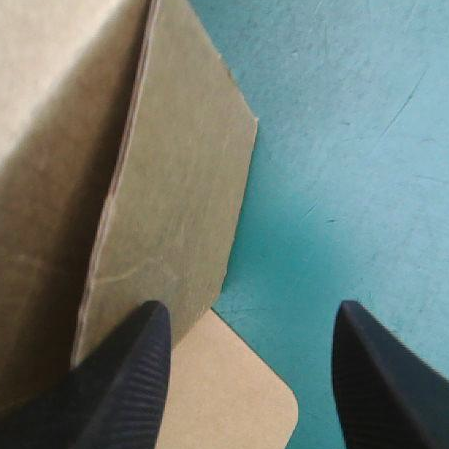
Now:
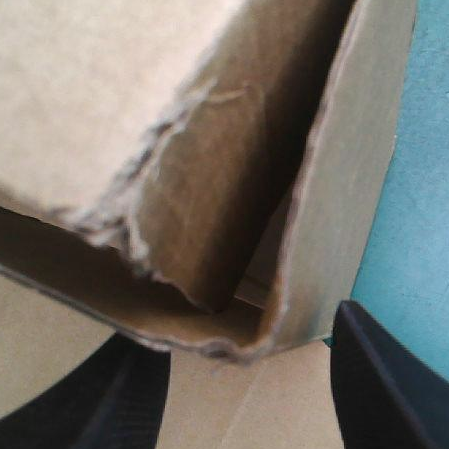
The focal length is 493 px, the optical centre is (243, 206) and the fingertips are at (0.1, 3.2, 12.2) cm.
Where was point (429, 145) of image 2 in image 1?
[280, 102]
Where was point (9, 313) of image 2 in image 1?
out of view
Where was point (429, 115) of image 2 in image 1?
[279, 74]
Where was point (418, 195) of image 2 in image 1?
[273, 148]
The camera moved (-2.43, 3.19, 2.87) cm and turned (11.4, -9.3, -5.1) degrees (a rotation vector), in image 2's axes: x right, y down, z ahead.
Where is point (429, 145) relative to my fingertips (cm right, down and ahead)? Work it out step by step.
Same point in image 1: (280, 102)
Lens distortion: small
Corrected for the turn = (280, 102) rotated by (-11.4, 9.3, 5.1) degrees = (366, 208)
Shift in x = 366 − 429 = -63 px
Pixels from centre = 366 − 243 = 123 px
Depth = (focal length × move right − pixels from centre × move ahead) / shift = (493 × (-2.43) − 123 × 2.87) / (-63) = (-1197.99 − 353.01) / (-63) = -1551 / (-63) = 24.6 cm
Right of the camera = (x − centre x) × depth / focal length = (429 − 243) × 24.6 / 493 = 9.3 cm
Down from the camera = (y − centre y) × depth / focal length = (145 − 206) × 24.6 / 493 = -3.0 cm
Offset = (right, down, depth) − fingertips = (9.3, -3.0, 24.6) − (0.1, 3.2, 12.2) = (9.2, -6.2, 12.4) cm
Between the fingers? no
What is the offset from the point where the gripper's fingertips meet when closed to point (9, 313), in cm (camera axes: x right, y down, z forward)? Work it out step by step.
Same point in image 1: out of view, so can't triangulate
Estimated depth ≈ 29.0 cm
Right of the camera ≈ -13.6 cm
Down from the camera ≈ 6.2 cm
Offset = (right, down, depth) − fingertips = (-13.6, 6.2, 29.0) − (0.1, 3.2, 12.2) = (-13.7, 3.0, 16.8) cm
Between the fingers? no
